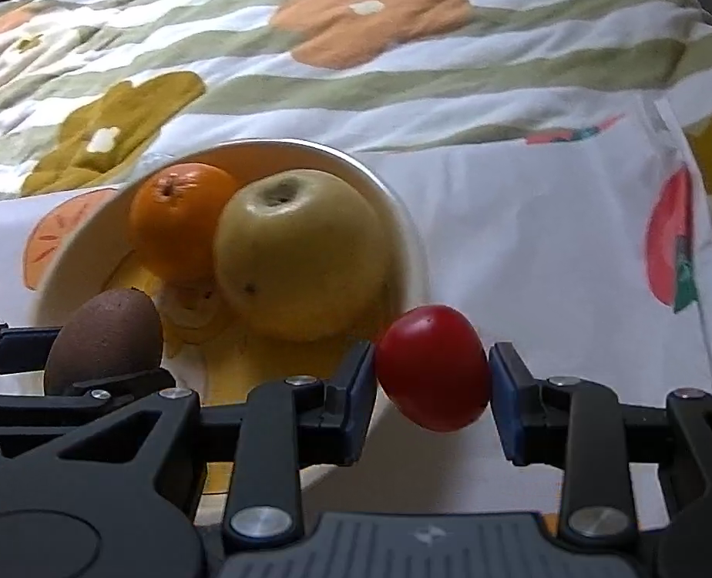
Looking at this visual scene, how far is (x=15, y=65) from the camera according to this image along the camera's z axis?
914mm

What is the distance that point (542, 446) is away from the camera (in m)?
0.098

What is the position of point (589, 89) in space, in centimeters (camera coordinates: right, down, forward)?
(25.3, -21.6, 56.2)

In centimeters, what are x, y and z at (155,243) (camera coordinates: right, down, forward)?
(-9.5, -1.9, 26.0)

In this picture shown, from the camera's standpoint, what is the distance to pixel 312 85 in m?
0.673

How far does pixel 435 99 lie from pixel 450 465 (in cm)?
48.8

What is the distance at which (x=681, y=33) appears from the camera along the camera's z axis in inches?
21.93

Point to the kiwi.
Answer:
(106, 340)

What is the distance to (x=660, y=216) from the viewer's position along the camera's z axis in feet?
0.779

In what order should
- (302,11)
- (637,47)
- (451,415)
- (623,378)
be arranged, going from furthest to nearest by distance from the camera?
(302,11)
(637,47)
(623,378)
(451,415)

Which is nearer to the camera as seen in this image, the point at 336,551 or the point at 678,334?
the point at 336,551

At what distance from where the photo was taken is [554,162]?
0.290 metres

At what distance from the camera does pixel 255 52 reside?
2.407 ft

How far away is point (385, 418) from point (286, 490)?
0.546 ft

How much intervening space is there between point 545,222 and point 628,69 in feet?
1.369

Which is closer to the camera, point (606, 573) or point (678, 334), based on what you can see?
point (606, 573)

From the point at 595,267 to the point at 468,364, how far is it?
146 millimetres

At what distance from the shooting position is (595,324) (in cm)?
23.4

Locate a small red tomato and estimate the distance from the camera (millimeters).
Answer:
(434,367), 131 millimeters
